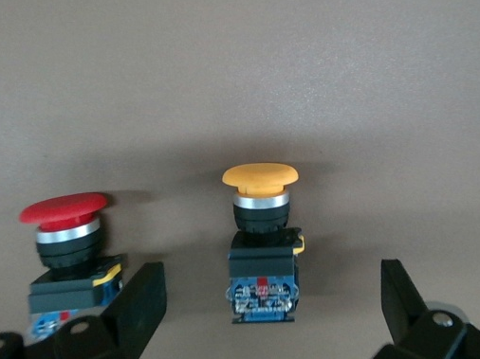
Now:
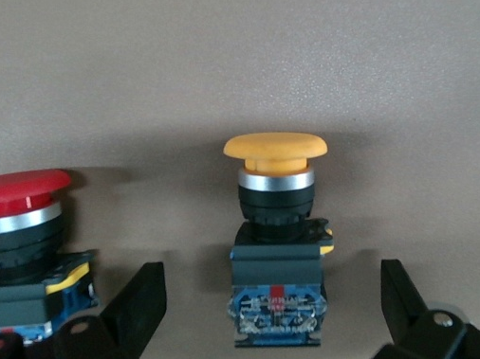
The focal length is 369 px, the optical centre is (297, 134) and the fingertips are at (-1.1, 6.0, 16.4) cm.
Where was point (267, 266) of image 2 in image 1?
[254, 263]
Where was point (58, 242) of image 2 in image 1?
[98, 249]
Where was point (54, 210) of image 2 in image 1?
[95, 225]
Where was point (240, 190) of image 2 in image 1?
[234, 208]
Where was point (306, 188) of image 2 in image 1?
[283, 205]
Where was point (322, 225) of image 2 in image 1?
[296, 233]
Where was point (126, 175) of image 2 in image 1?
[147, 196]
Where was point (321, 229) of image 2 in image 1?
[295, 235]
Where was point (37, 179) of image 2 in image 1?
[84, 202]
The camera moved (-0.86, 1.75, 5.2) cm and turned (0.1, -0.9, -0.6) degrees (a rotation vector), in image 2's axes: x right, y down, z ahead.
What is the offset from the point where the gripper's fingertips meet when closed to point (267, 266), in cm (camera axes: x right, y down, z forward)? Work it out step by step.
In image 1: (254, 263)
Lens distortion: small
Corrected for the turn = (254, 263) rotated by (-0.1, 0.9, 0.6) degrees = (258, 263)
Parallax in x = 258 - 267 = -9 px, too small to triangulate
Depth ≈ 14.0 cm
Right of the camera = (x - centre x) * depth / focal length = (267 - 297) * 14.0 / 369 = -1.1 cm
Down from the camera = (y - centre y) * depth / focal length = (266 - 134) * 14.0 / 369 = 5.0 cm
From the fingertips = (right, down, depth) - fingertips = (-1.1, 5.0, 14.0) - (-1.1, 6.0, 16.4) = (0.0, -1.0, -2.4) cm
Would the fingertips close on that exact spot? maybe
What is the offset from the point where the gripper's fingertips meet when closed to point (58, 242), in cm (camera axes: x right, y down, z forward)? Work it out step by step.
In image 1: (98, 249)
Lens distortion: small
Corrected for the turn = (98, 249) rotated by (-0.1, 0.9, 0.6) degrees = (104, 247)
Parallax in x = 104 - 58 = 46 px
Pixels from centre = 104 - 297 = -193 px
Depth = (focal length * move right - pixels from centre * move ahead) / parallax = (369 * (-0.86) - (-193) * 5.2) / 46 = (-317.34 - (-1003.6)) / 46 = 686.26 / 46 = 14.9 cm
Right of the camera = (x - centre x) * depth / focal length = (58 - 297) * 14.9 / 369 = -9.7 cm
Down from the camera = (y - centre y) * depth / focal length = (242 - 134) * 14.9 / 369 = 4.4 cm
From the fingertips = (right, down, depth) - fingertips = (-9.7, 4.4, 14.9) - (-1.1, 6.0, 16.4) = (-8.6, -1.6, -1.5) cm
Would the fingertips close on that exact spot? no
